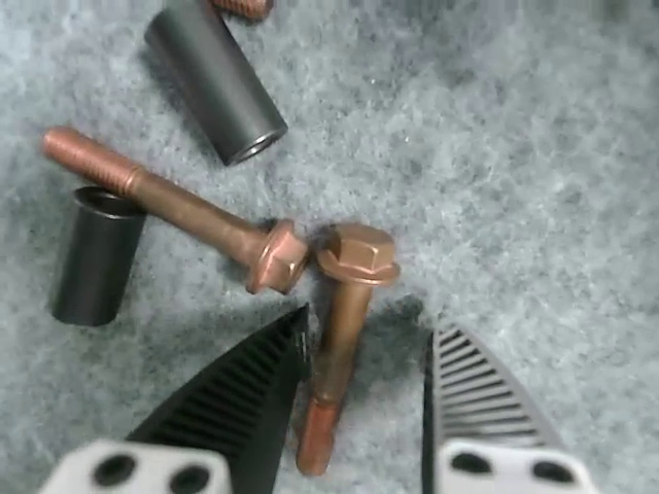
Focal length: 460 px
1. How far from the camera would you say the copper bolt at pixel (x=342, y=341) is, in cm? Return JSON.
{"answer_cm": 12.2}
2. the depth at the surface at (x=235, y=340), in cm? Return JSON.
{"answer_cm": 13.4}
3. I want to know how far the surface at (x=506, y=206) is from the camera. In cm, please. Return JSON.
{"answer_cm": 11.5}
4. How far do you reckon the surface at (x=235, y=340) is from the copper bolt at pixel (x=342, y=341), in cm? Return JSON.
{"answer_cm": 3.3}
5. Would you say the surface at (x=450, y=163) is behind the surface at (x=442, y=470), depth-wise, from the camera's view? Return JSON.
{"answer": true}
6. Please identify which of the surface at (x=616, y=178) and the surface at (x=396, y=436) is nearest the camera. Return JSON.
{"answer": "surface at (x=616, y=178)"}
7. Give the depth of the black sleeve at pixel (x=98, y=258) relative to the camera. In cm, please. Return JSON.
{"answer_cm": 11.8}
